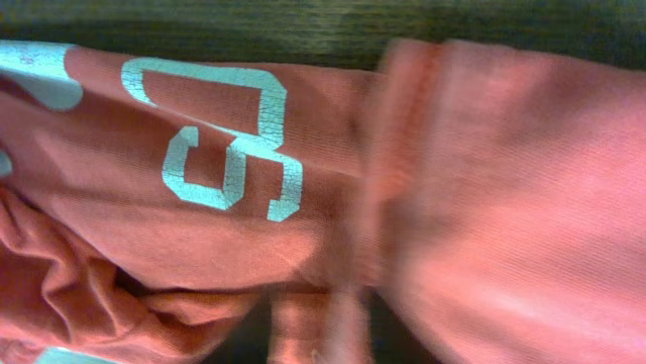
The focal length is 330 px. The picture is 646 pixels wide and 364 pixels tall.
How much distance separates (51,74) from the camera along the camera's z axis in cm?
11.2

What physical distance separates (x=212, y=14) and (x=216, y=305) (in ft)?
0.356

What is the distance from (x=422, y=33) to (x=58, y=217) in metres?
0.147

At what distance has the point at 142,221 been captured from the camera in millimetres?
123

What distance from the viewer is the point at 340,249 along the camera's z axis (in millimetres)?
117

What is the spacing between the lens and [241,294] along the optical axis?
0.131m

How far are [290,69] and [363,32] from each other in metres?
0.026

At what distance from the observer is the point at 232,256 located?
124 mm

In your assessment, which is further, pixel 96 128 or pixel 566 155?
pixel 96 128

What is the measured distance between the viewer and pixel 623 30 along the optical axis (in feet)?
0.302

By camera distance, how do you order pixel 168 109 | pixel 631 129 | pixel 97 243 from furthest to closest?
pixel 97 243 → pixel 168 109 → pixel 631 129

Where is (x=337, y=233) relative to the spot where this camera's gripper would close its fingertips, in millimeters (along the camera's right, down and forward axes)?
(6, -16, 21)

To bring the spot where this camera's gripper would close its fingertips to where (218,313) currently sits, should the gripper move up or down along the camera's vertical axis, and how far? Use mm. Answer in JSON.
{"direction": "down", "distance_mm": 19}

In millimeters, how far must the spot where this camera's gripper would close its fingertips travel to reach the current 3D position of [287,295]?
37

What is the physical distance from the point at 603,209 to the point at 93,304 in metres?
0.175

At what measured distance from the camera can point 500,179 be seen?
0.281ft

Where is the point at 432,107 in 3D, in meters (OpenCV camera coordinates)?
(0.031, -0.020, 0.089)

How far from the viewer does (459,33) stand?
3.90 inches

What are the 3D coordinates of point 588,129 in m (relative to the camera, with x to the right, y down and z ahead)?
(0.064, -0.012, 0.077)

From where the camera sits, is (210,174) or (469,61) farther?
(210,174)

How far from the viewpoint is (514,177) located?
8.5 cm

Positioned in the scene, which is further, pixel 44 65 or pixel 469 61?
pixel 44 65

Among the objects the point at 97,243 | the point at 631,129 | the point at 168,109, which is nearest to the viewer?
the point at 631,129

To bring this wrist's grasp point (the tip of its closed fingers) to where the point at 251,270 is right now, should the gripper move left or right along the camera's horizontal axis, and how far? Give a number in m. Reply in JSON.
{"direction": "left", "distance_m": 0.026}

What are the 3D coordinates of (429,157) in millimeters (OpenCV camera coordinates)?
(30, -7, 91)

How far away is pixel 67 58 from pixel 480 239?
0.460 feet
